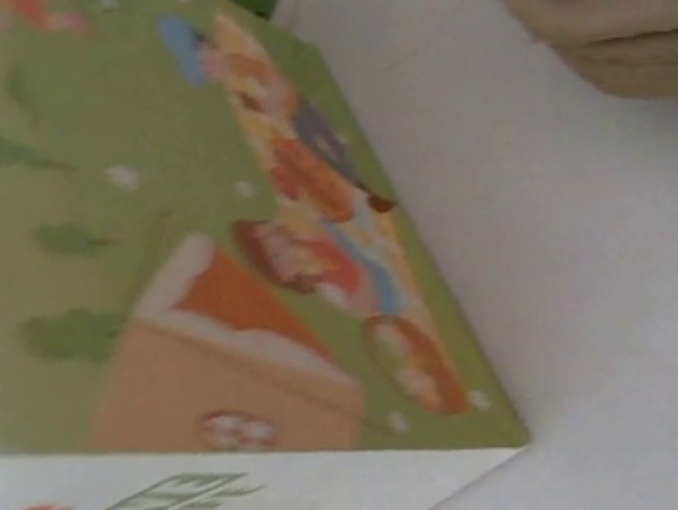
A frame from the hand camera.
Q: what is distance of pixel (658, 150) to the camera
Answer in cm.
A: 27.7
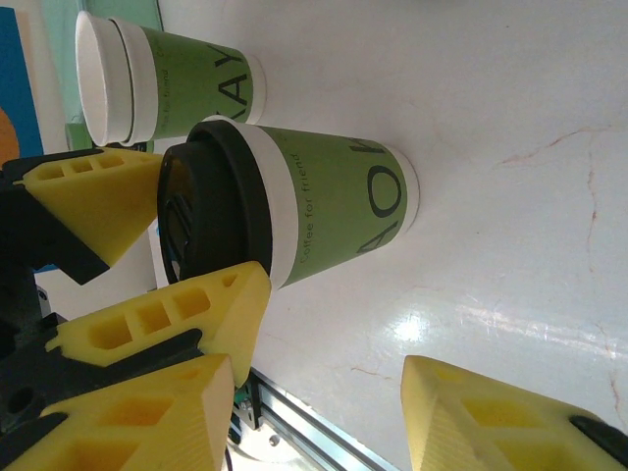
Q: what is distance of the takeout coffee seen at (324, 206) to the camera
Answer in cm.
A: 16.4
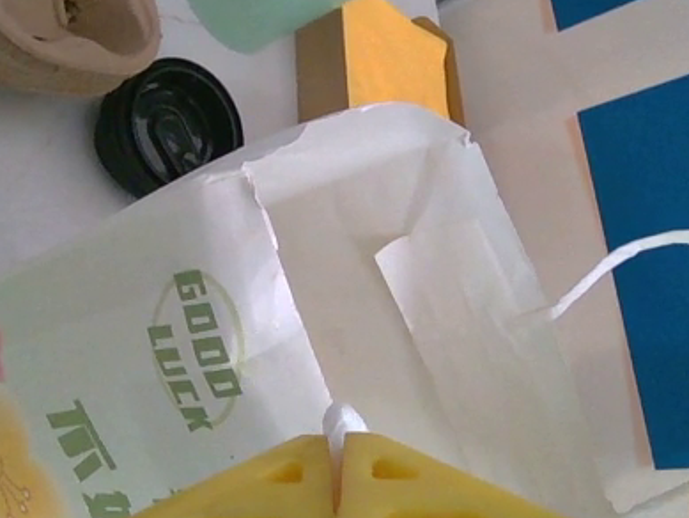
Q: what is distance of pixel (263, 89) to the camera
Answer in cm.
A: 57.1
